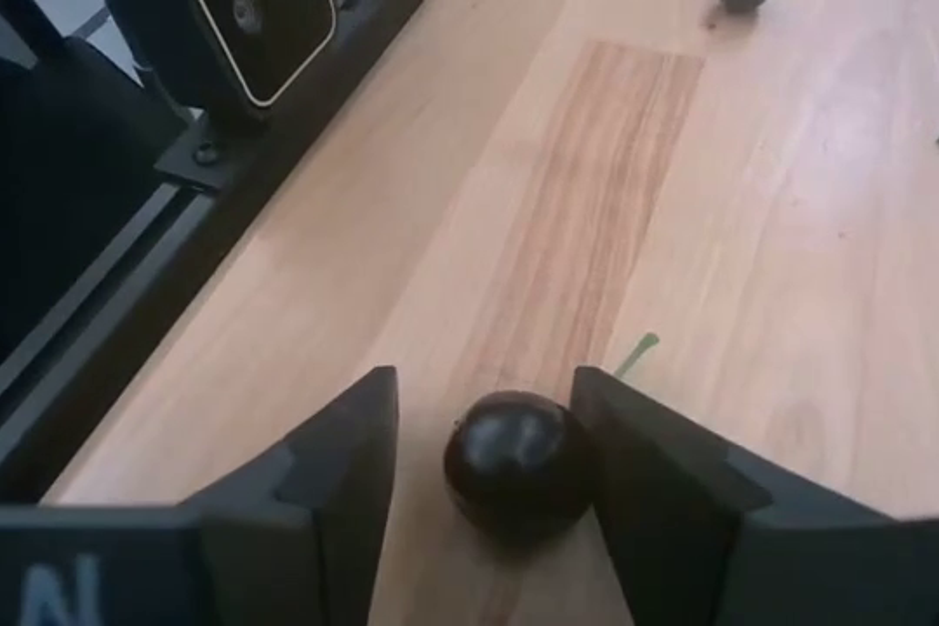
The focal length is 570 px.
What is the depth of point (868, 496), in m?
0.095
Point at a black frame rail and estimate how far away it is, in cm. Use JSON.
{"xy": [143, 226], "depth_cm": 12.9}
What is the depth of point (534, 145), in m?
0.142
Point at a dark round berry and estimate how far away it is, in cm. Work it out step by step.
Pixel: (517, 468)
Opposite edges: (466, 412), (576, 522)
Size in the image = √((576 - 466)² + (522 - 412)²) = 156 px
True size ≈ 2.5 cm
Distance from the camera = focal length · true size / size in the image = 570 · 2.5 / 156 = 9.1 cm
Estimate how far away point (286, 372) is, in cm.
11.8
